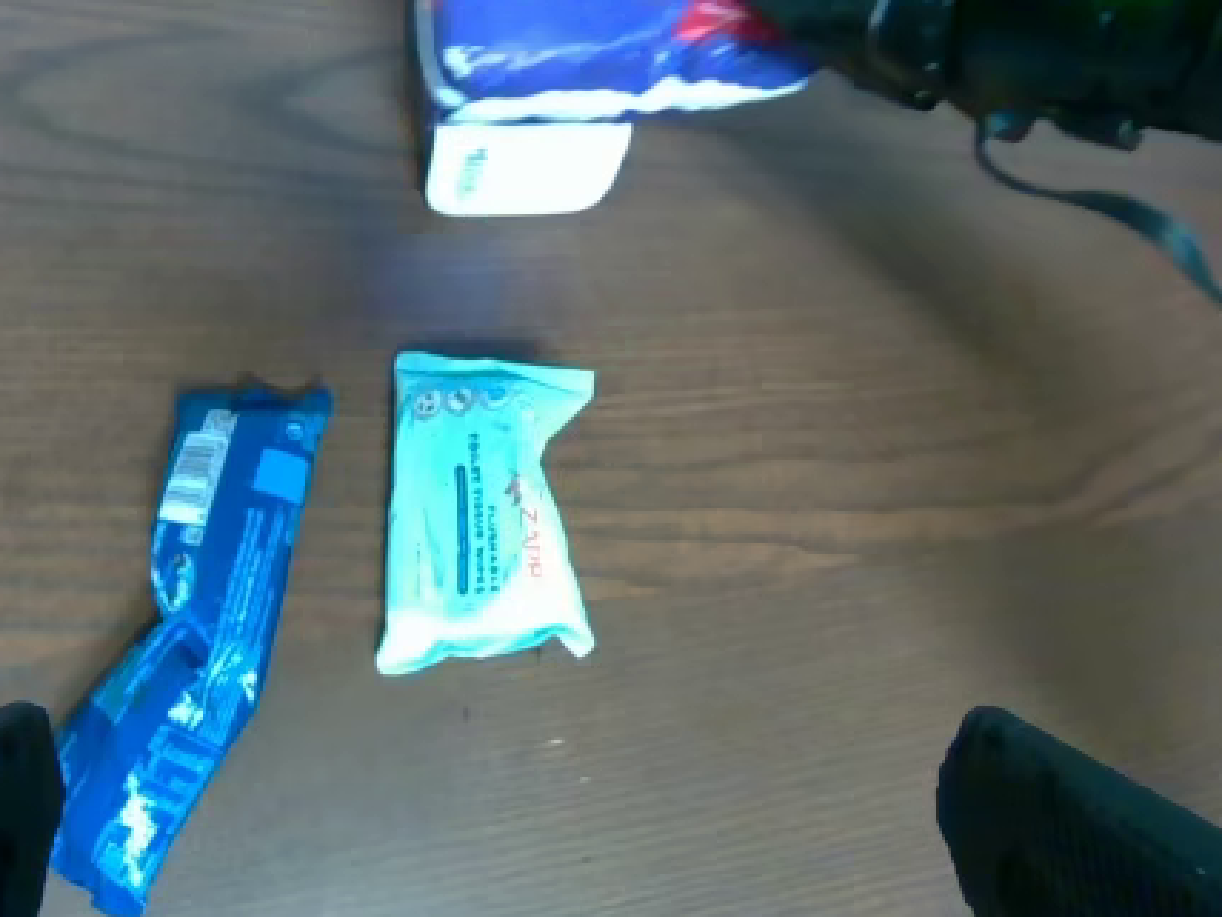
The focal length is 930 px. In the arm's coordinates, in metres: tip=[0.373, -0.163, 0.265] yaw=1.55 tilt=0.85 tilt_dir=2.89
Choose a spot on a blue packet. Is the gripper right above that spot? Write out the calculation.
Blue packet: at (149, 738)
Spot straight below the gripper: (301, 777)
Offset right in the image: about -0.053 m
Offset up in the image: about 0.011 m
Image right, in the arm's axes = (cos(yaw), sin(yaw)) = (cos(1.55), sin(1.55)) = (0.021, 1.000)
Image up, in the arm's axes = (-sin(yaw), cos(yaw)) = (-1.000, 0.021)
Move = offset right * image right + offset up * image up = -0.053 * (0.021, 1.000) + 0.011 * (-1.000, 0.021) = (-0.012, -0.053) m
New position = tip + move = (0.373, -0.163) + (-0.012, -0.053) = (0.361, -0.216) m
Length of the move = sqrt((-0.012)^2 + (-0.053)^2) = 0.054 m
Lined up (within 0.02 m)? 0.054 >= 0.02, so no
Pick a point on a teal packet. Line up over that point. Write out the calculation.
Teal packet: at (483, 598)
Spot straight below the gripper: (301, 777)
Offset right in the image: about 0.058 m
Offset up in the image: about 0.063 m
Image right, in the arm's axes = (cos(yaw), sin(yaw)) = (cos(1.55), sin(1.55)) = (0.021, 1.000)
Image up, in the arm's axes = (-sin(yaw), cos(yaw)) = (-1.000, 0.021)
Move = offset right * image right + offset up * image up = 0.058 * (0.021, 1.000) + 0.063 * (-1.000, 0.021) = (-0.062, 0.059) m
New position = tip + move = (0.373, -0.163) + (-0.062, 0.059) = (0.311, -0.104) m
Length of the move = sqrt((-0.062)^2 + 0.059^2) = 0.086 m
Already lined up (within 0.02 m)? 0.086 >= 0.02, so no
